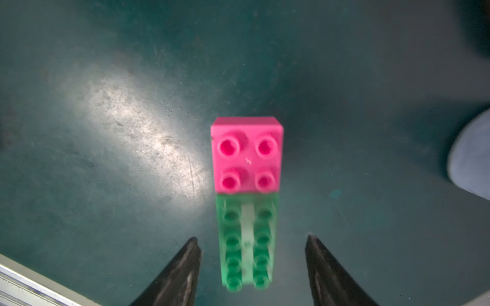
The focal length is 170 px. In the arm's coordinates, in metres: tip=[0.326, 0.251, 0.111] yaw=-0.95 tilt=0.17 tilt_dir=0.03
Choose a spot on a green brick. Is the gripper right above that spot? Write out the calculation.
Green brick: at (247, 212)
Spot straight below the gripper: (249, 247)
Error right in the picture: about -0.001 m
Error up in the picture: about 0.022 m
Picture right, in the arm's axes = (cos(yaw), sin(yaw)) = (cos(-0.95), sin(-0.95)) = (0.582, -0.813)
Picture up, in the arm's axes = (-sin(yaw), cos(yaw)) = (0.813, 0.582)
Move = error right * picture right + error up * picture up = -0.001 * (0.582, -0.813) + 0.022 * (0.813, 0.582) = (0.017, 0.014) m
Goal = tip + move = (0.326, 0.251) + (0.017, 0.014) = (0.343, 0.265) m
Length of the move = sqrt(0.017^2 + 0.014^2) = 0.022 m
Lined up (within 0.02 m)? 0.022 >= 0.02, so no
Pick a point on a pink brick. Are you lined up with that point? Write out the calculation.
Pink brick: at (245, 138)
Spot straight below the gripper: (249, 247)
Error right in the picture: about -0.003 m
Error up in the picture: about 0.058 m
Picture right, in the arm's axes = (cos(yaw), sin(yaw)) = (cos(-0.95), sin(-0.95)) = (0.582, -0.813)
Picture up, in the arm's axes = (-sin(yaw), cos(yaw)) = (0.813, 0.582)
Move = error right * picture right + error up * picture up = -0.003 * (0.582, -0.813) + 0.058 * (0.813, 0.582) = (0.045, 0.036) m
Goal = tip + move = (0.326, 0.251) + (0.045, 0.036) = (0.371, 0.287) m
Length of the move = sqrt(0.045^2 + 0.036^2) = 0.058 m
Lined up (within 0.02 m)? 0.058 >= 0.02, so no
